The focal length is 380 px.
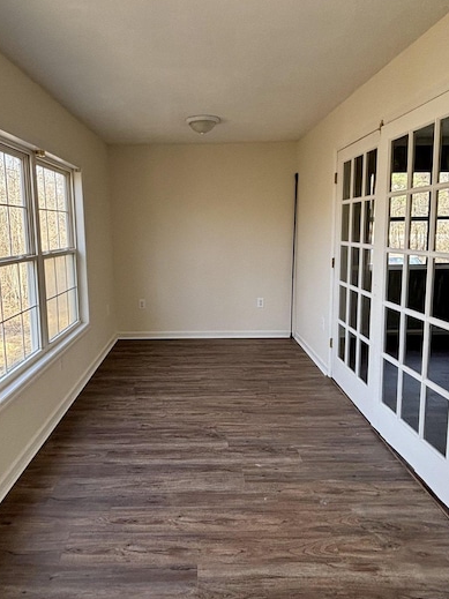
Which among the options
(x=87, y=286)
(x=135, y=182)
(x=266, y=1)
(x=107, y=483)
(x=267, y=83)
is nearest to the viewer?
(x=266, y=1)

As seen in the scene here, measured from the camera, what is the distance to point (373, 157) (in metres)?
2.80

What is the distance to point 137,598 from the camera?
1.54 meters

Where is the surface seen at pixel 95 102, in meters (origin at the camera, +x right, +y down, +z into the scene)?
(-1.05, -1.60, 2.94)

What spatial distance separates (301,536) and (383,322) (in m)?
1.39

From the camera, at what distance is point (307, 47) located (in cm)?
218

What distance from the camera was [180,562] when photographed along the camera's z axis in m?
1.72

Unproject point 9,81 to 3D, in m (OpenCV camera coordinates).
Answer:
(-1.28, -1.29, 2.10)

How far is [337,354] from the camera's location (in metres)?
3.63

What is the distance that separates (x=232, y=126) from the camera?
3882mm

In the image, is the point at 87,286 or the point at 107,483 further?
the point at 87,286

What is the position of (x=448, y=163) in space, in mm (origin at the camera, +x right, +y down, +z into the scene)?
(1110, -692, 2021)

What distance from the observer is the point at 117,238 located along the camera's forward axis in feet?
15.8

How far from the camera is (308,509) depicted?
209 centimetres

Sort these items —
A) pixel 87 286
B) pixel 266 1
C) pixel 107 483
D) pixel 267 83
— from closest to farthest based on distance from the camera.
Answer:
pixel 266 1 < pixel 107 483 < pixel 267 83 < pixel 87 286

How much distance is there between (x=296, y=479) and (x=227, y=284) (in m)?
3.01

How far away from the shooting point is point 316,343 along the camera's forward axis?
4.22 m

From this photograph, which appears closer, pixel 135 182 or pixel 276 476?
pixel 276 476

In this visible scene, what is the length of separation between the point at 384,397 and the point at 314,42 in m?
2.25

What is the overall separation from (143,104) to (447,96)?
7.13 ft

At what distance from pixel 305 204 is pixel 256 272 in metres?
1.06

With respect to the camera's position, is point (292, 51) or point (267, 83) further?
point (267, 83)

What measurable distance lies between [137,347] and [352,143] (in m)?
3.19
